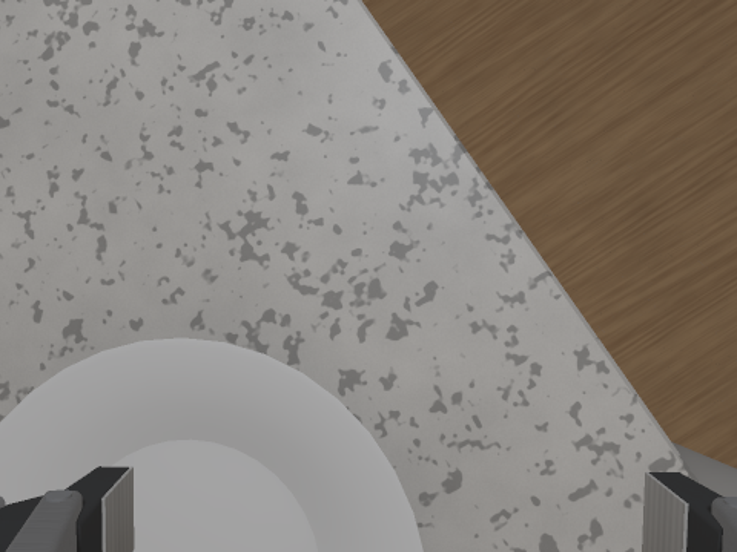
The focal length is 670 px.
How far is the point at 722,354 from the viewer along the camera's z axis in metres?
0.919

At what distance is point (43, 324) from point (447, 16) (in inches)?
33.57

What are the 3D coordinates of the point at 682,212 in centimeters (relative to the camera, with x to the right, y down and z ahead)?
(43.2, -8.8, 93.9)

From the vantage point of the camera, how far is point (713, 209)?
0.937 metres

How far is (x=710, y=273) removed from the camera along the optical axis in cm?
92.9

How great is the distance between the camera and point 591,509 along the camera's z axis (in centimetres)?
25.8

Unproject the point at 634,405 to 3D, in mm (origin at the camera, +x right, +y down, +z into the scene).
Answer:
(102, 50, 260)

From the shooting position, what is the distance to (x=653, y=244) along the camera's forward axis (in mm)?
938

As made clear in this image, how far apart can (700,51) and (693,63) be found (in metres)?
0.021

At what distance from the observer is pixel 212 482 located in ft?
0.867

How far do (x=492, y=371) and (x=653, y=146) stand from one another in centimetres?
79.9

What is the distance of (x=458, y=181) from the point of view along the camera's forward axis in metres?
0.272

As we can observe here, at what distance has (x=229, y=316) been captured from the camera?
0.274 m

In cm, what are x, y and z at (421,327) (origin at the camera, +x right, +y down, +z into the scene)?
(2.1, 2.1, 26.8)

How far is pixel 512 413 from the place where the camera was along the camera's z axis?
0.862 ft

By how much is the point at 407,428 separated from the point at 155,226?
0.439 feet

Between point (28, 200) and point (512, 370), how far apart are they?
0.216 metres

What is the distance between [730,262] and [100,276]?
0.887 metres
